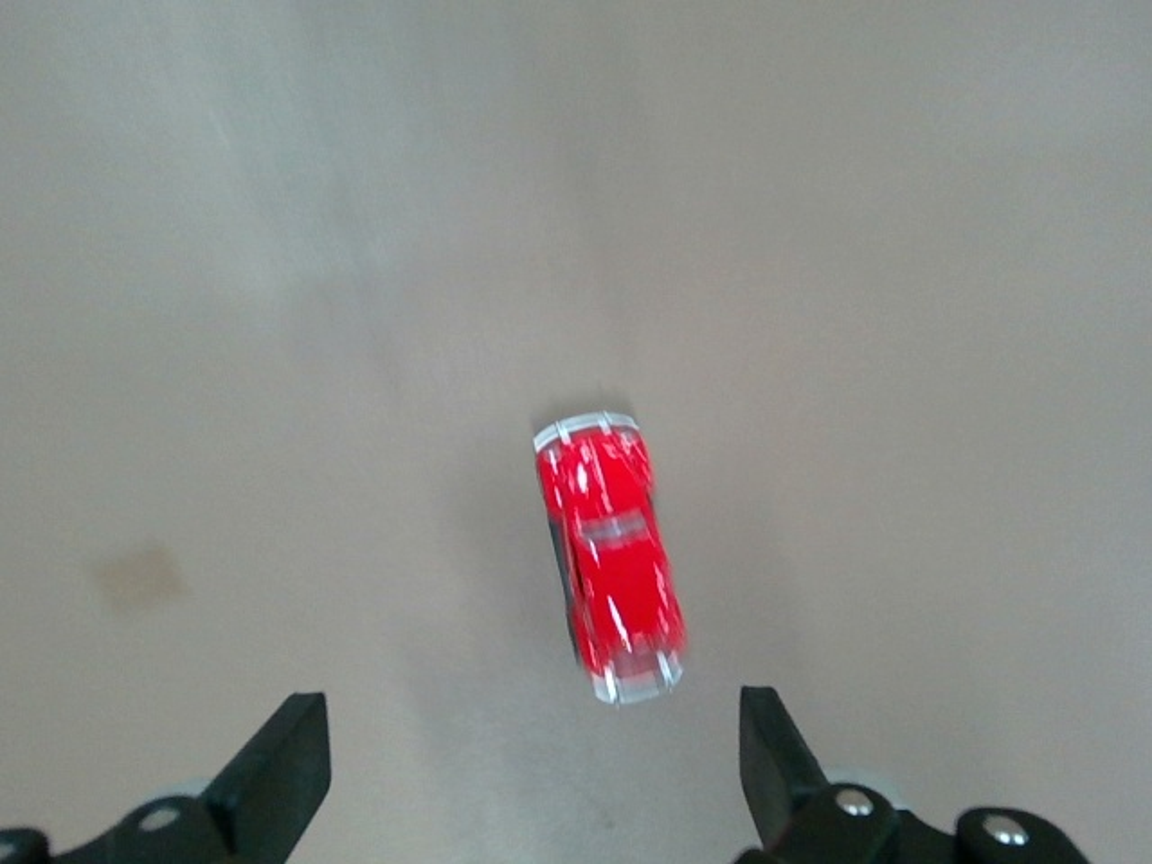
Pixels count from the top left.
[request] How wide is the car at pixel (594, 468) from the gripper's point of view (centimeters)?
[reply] Roughly 4.2cm.
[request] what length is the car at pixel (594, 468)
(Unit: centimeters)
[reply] Roughly 12.5cm.
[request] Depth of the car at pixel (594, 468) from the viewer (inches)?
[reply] Roughly 10.8in.
